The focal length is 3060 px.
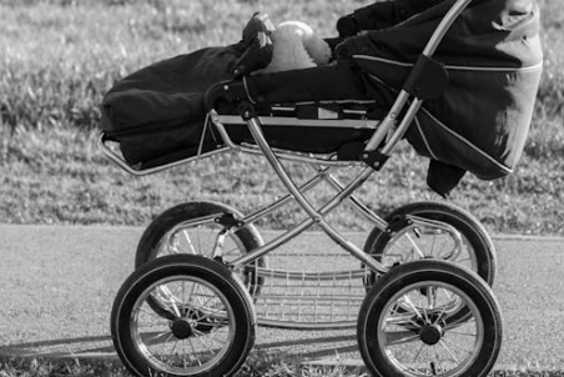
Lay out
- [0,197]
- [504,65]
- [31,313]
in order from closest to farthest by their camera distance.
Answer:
1. [504,65]
2. [31,313]
3. [0,197]

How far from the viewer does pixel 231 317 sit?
9627 mm

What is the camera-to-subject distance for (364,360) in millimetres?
9573

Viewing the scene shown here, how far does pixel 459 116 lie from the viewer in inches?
368

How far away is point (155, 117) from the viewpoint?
371 inches

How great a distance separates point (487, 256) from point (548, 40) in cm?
1003

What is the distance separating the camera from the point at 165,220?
418 inches

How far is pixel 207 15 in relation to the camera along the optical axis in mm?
22422

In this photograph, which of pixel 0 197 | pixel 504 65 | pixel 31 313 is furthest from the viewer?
pixel 0 197

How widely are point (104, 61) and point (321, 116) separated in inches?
312

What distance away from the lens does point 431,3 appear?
10.3 metres

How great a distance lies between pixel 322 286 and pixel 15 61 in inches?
245

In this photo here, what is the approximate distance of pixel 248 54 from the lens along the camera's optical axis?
30.8ft

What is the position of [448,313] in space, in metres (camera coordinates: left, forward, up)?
(-0.53, 9.76, -0.40)

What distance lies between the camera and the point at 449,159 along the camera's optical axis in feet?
30.9

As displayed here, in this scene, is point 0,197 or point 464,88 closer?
point 464,88

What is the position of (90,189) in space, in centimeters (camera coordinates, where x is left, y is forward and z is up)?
(90, 1430, 0)

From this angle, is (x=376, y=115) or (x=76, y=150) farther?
(x=76, y=150)

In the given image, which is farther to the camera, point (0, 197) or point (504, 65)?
point (0, 197)

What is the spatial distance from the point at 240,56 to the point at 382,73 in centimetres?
51

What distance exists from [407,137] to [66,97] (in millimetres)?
6992

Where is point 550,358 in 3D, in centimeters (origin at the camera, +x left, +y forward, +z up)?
(-89, 1016, -56)

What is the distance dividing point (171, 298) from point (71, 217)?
140 inches
